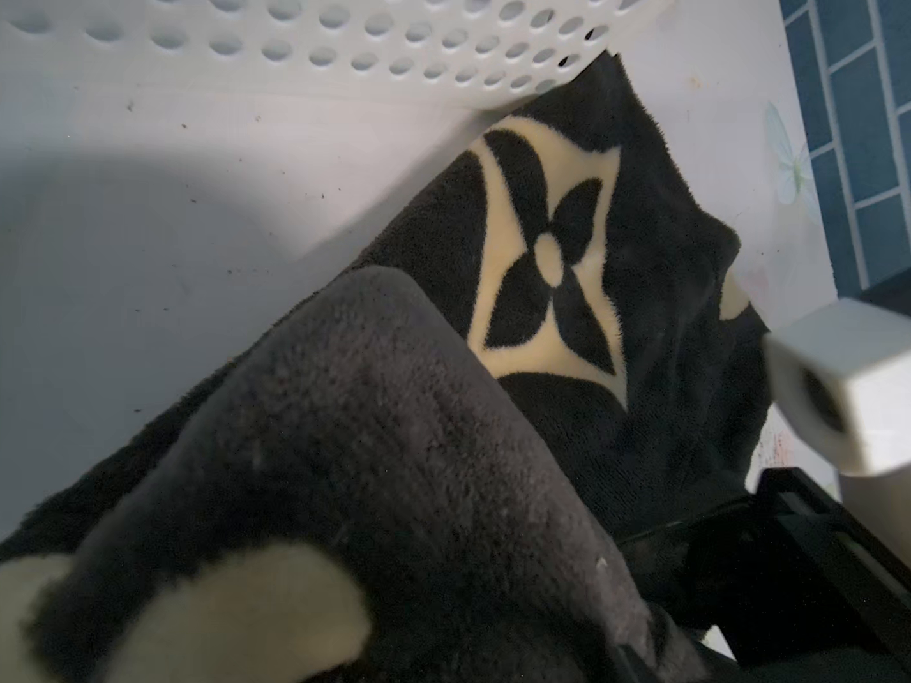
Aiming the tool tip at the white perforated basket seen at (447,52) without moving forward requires 0.5 in to the left and 4.7 in up.
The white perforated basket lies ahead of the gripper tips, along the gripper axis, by 4.4 in.
